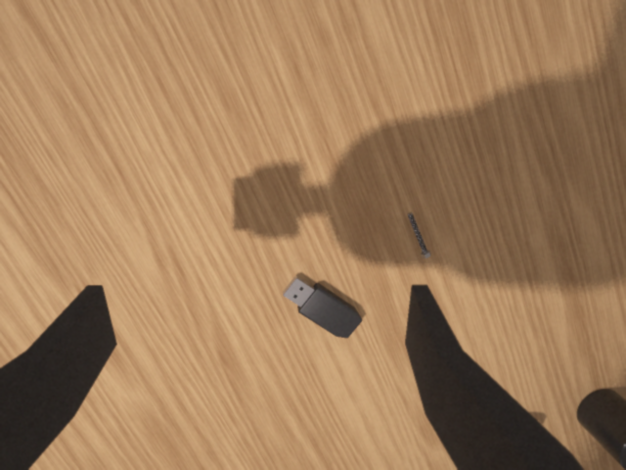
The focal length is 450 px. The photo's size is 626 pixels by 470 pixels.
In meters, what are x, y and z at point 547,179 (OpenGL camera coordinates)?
(0.124, 0.029, -0.238)

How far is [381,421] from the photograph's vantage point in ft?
0.89

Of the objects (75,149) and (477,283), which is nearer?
(75,149)

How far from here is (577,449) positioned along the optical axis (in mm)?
299

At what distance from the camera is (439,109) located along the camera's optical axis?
0.722ft

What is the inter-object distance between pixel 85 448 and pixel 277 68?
232 millimetres

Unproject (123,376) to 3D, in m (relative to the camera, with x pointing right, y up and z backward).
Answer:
(-0.102, -0.076, -0.243)

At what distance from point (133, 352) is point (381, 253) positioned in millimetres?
142

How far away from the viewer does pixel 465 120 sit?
0.22 m

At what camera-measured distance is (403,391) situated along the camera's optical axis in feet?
0.88

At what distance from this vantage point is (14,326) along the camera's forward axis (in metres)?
0.23

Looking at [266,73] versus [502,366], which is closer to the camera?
[266,73]

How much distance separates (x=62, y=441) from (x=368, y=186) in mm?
219

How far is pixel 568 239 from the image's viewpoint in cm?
25.0

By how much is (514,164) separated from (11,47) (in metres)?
0.24

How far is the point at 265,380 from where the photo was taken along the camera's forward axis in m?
0.25

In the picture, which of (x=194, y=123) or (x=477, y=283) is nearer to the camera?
(x=194, y=123)
